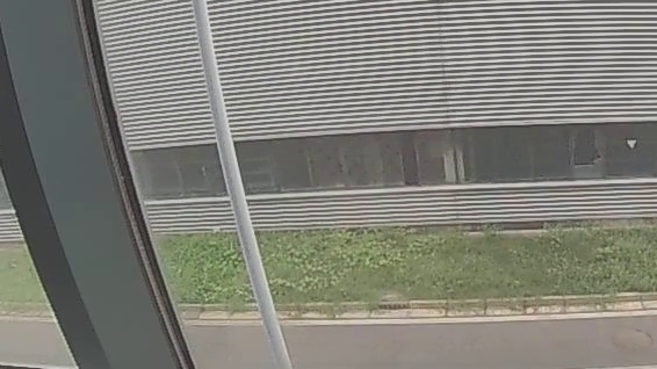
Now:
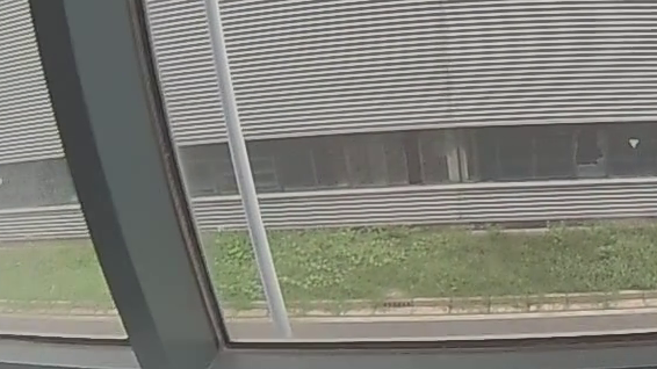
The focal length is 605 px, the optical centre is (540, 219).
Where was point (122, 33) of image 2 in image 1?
[69, 48]
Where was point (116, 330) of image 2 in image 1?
[76, 366]
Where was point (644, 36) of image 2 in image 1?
[650, 47]
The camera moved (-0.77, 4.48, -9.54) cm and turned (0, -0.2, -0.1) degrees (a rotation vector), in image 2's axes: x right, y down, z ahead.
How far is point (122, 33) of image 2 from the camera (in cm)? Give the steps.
In image 1: (69, 48)
Lens distortion: too large to triangulate
Depth by eye ≈ 74.7 cm
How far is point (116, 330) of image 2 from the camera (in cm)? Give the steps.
In image 1: (76, 366)
Lens distortion: too large to triangulate
Depth by eye ≈ 101.4 cm
